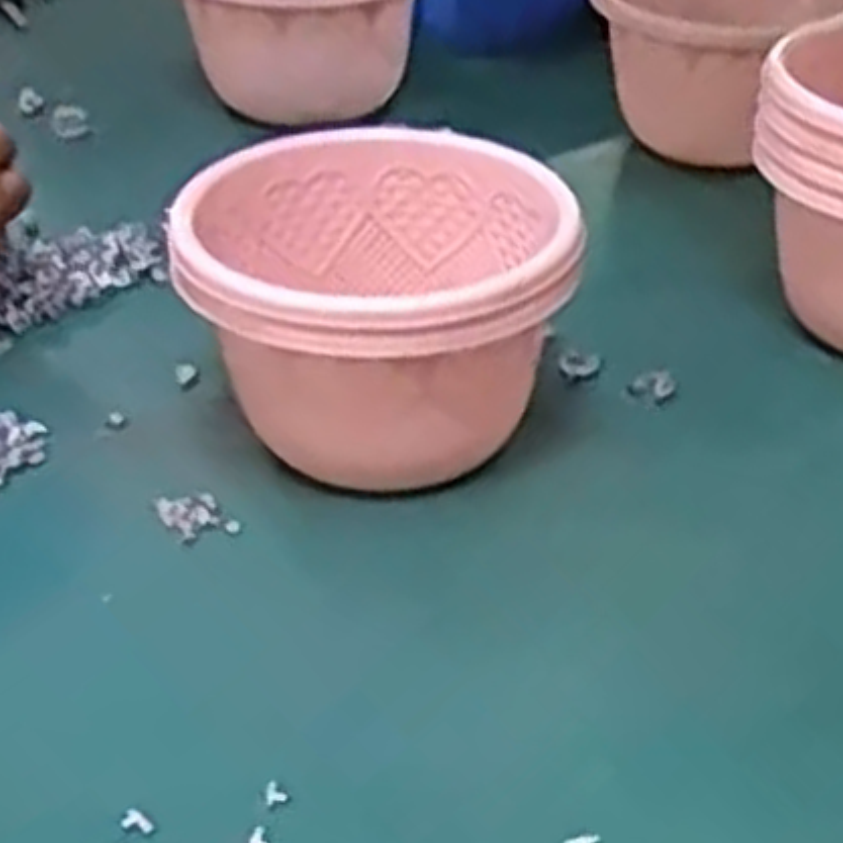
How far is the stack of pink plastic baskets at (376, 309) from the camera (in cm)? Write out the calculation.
Edge pixels: (168, 266), (583, 266)
Physical size ≈ 16.6 cm
Size in pixels = 583 - 168 = 415 px
Focal length ≈ 1490 px
Depth = focal length · physical size / size in pixels = 1490 · 16.6 / 415 = 59.6 cm
